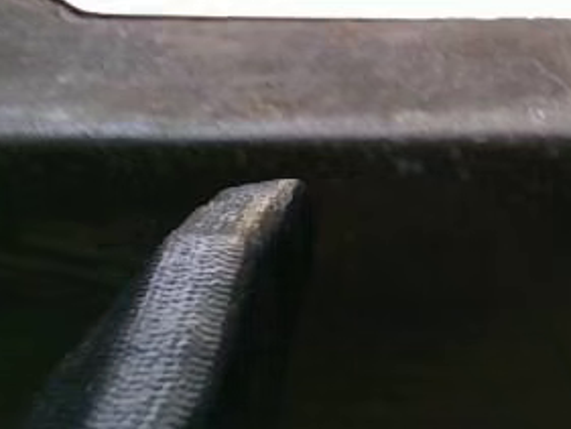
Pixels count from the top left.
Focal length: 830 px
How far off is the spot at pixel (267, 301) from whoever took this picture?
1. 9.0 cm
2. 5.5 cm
1. 9.0 cm
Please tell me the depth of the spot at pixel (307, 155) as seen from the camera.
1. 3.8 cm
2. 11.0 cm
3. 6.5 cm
2. 11.0 cm
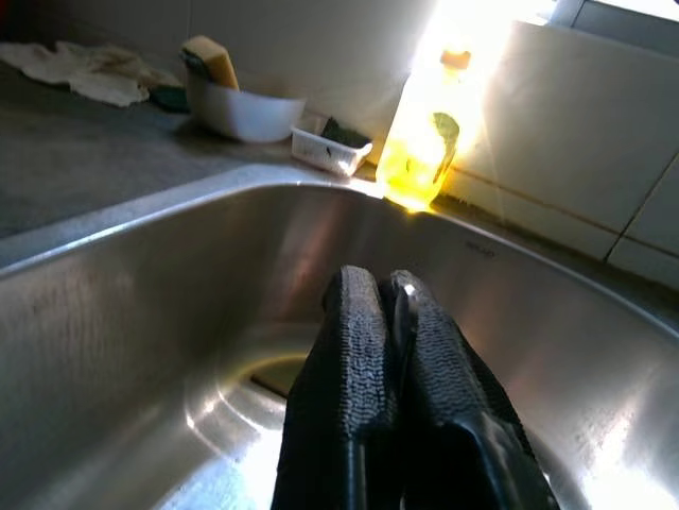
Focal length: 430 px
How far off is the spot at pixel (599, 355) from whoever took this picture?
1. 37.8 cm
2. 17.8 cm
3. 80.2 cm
1. 37.8 cm
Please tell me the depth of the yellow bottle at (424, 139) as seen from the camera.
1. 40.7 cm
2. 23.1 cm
1. 40.7 cm
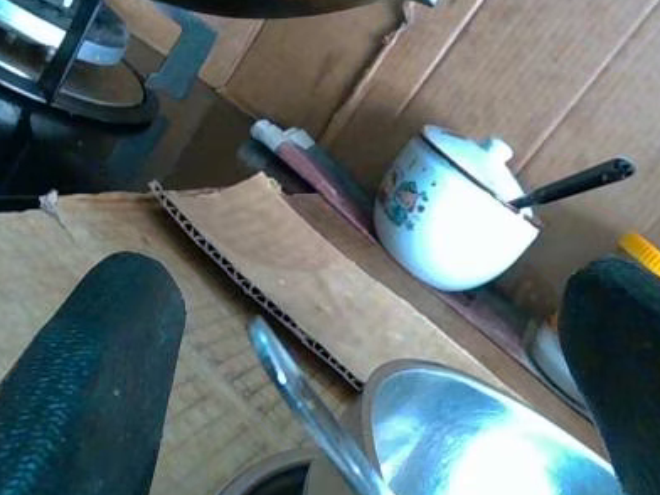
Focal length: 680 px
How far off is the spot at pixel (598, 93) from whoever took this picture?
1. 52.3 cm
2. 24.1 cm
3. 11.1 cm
1. 52.3 cm
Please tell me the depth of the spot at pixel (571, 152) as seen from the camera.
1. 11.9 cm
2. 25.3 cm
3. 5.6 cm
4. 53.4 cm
4. 53.4 cm
